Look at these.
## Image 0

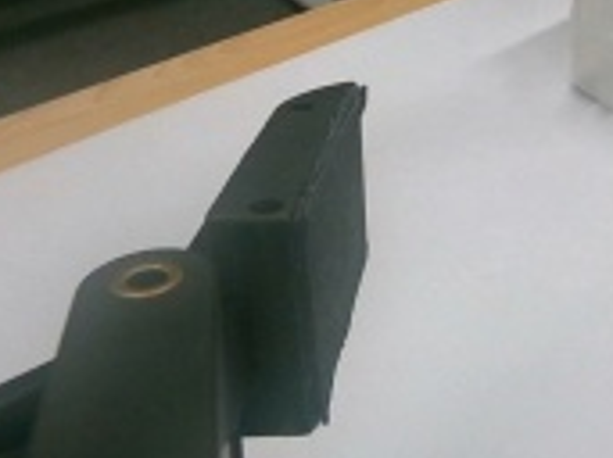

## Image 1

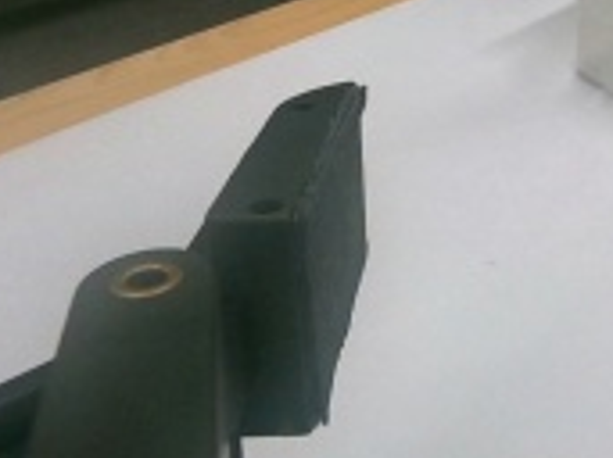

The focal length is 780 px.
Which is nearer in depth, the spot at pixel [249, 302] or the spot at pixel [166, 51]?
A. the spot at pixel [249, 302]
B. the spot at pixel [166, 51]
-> A
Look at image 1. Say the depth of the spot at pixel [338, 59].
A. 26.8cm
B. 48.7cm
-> B
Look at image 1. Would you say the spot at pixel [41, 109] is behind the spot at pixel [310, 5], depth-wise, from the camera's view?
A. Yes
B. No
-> B
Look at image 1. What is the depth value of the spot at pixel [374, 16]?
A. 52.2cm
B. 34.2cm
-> A
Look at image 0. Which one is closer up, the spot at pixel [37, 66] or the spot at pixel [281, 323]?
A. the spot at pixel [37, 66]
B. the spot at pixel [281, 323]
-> B
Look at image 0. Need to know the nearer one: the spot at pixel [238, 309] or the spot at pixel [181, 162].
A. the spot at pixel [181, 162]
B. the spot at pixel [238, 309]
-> B
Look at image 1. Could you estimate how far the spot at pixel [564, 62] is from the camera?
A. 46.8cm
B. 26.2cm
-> A
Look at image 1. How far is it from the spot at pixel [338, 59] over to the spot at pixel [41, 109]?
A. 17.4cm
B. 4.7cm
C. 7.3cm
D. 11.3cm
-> A
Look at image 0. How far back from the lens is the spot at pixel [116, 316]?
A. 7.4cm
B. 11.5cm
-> A
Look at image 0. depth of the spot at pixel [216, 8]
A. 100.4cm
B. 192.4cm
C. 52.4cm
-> B
